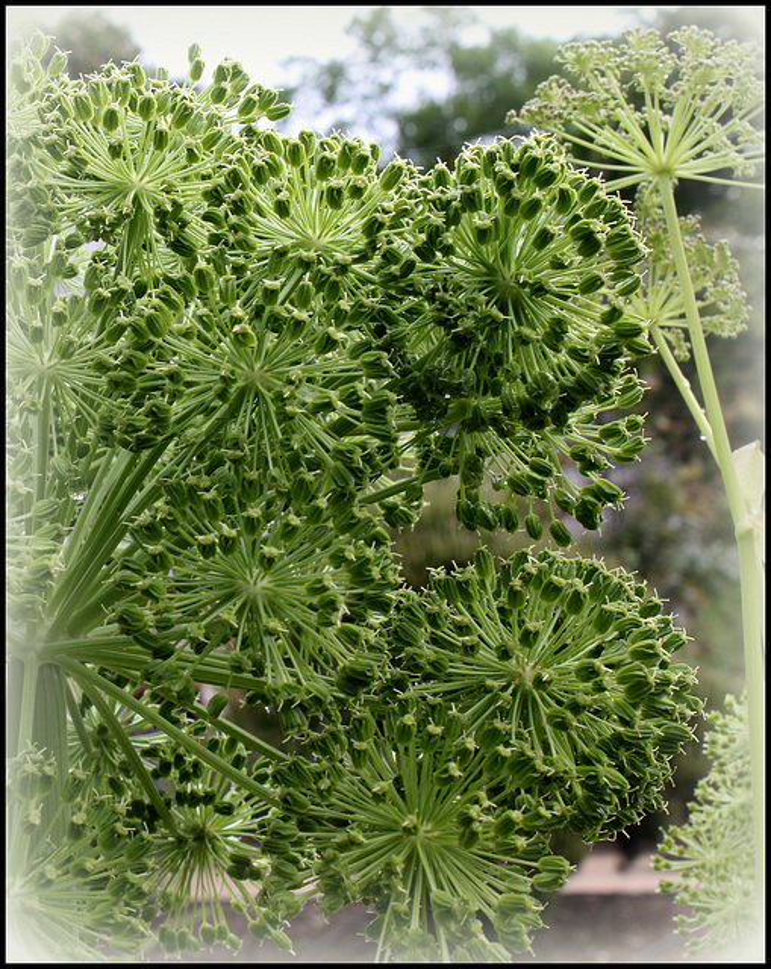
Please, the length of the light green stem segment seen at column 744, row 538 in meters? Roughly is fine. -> 0.24 m
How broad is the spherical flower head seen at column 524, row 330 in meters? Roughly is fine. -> 0.06 m
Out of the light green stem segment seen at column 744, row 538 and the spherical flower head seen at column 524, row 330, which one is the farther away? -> the light green stem segment
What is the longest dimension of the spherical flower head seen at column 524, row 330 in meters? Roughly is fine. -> 0.10 m
